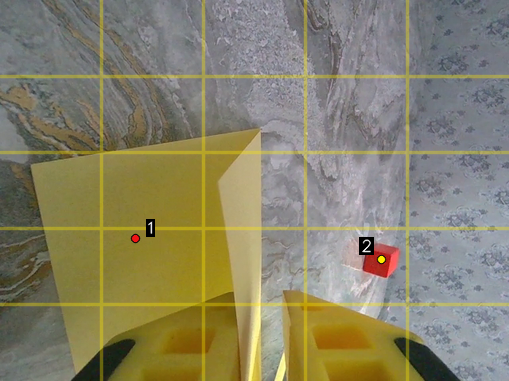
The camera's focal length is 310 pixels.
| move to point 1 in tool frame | 4.2 cm left, 1.4 cm up, 1.6 cm forward |
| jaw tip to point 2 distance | 32.8 cm |
